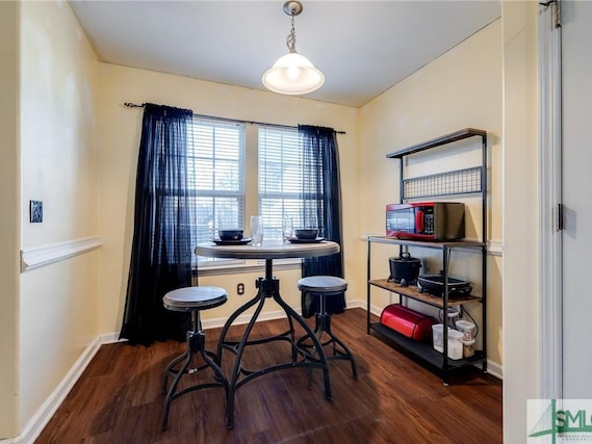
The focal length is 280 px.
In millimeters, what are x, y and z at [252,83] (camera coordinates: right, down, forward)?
(-458, -1462, 2963)

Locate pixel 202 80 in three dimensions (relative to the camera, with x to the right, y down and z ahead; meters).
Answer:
(-0.96, -1.46, 2.90)

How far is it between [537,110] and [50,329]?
105 inches

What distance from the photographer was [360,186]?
354 centimetres

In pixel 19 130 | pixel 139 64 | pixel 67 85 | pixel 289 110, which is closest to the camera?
pixel 19 130

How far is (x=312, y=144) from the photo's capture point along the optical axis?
10.7ft

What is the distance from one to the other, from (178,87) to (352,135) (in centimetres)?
204

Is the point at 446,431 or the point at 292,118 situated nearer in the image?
the point at 446,431

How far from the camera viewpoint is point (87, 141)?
236 centimetres

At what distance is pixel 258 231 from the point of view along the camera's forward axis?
189 cm

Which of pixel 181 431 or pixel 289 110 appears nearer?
pixel 181 431

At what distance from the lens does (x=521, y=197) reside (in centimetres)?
114

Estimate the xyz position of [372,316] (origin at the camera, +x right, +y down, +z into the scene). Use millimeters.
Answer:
(886, 1083, 3192)

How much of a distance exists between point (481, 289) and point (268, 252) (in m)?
1.69

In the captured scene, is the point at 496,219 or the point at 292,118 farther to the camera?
the point at 292,118

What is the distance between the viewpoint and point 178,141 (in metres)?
2.72

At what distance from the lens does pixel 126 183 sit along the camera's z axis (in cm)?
266

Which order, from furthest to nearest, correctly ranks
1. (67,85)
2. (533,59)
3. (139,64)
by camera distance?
(139,64)
(67,85)
(533,59)

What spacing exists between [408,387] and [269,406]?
0.91 metres

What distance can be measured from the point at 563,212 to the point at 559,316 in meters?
0.40

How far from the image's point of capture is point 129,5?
6.35 feet

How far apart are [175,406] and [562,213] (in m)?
2.14

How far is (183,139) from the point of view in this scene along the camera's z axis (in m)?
2.74
